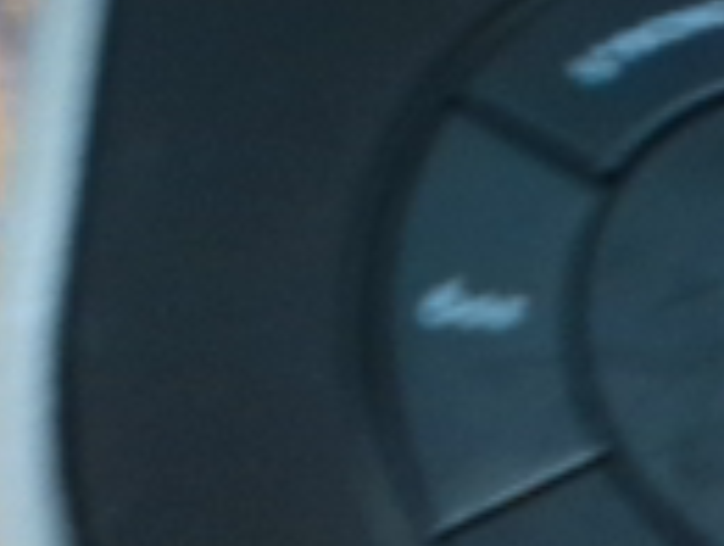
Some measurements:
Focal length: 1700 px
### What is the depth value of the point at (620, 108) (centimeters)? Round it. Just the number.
12

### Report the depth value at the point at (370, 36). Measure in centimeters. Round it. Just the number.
12

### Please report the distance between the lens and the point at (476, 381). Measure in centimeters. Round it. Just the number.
11

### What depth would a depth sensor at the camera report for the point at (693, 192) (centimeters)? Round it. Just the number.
12

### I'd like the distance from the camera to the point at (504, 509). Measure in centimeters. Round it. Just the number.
11

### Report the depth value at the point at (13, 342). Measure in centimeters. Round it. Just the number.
12

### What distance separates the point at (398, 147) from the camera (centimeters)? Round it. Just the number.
12

